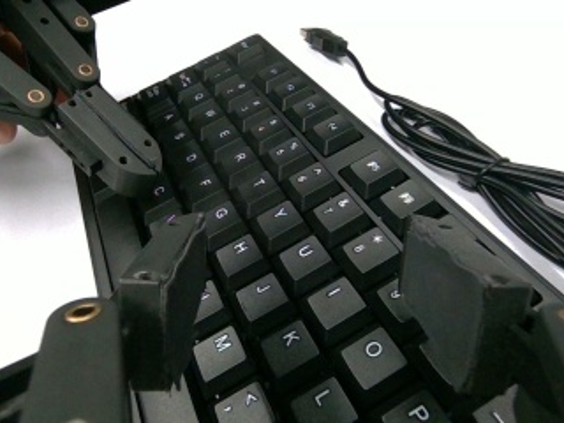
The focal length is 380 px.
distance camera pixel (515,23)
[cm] 22 cm
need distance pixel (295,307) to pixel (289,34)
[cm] 21 cm
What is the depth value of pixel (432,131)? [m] 0.18 m
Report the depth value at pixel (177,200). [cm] 16 cm
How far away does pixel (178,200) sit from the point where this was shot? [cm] 16 cm
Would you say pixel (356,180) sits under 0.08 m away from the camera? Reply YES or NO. NO
